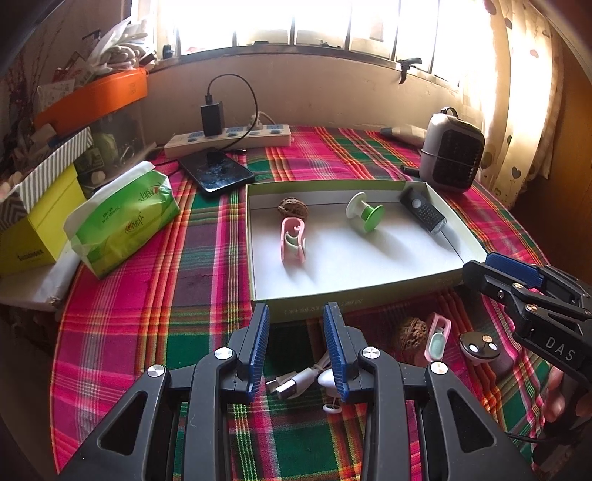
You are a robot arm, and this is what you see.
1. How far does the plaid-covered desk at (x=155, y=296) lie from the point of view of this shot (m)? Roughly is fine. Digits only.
0.18
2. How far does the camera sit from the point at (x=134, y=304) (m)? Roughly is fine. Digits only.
0.17
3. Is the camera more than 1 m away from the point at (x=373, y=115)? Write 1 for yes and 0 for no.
0
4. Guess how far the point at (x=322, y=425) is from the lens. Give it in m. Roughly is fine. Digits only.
0.12
